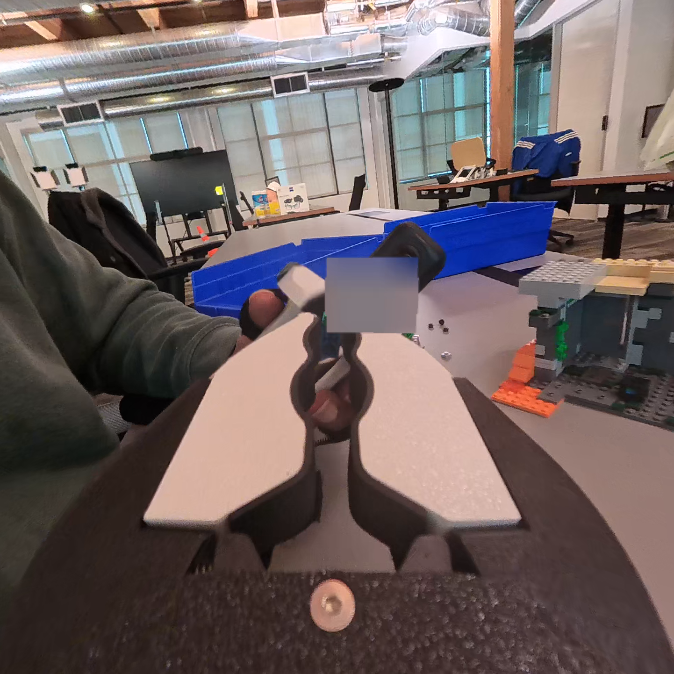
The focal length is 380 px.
### Tell me how far it is between the point at <87, 42> and the point at <546, 432>. In millimetres, please.
Straight line: 6221 mm.

### Let me check the distance from the point at <260, 283> to the point at <549, 241>. In millimetres, please.
roughly 4207 mm

### Find the depth of the point at <178, 539>. In millimetres, please.
The depth is 60 mm.

### So how far away from us is the point at <549, 241> in this picture in millimetres?
4045 mm from the camera.

### Is it the point at <260, 283> or the point at <546, 432> that's farther from the camera?
That's the point at <260, 283>.

### For the point at <321, 394> and the point at <356, 423>, whose distance to the camera is larger?
The point at <321, 394>, by depth.

### How far do you reckon the point at <356, 423> is from the point at <178, 539> in millimetres?
~40 mm

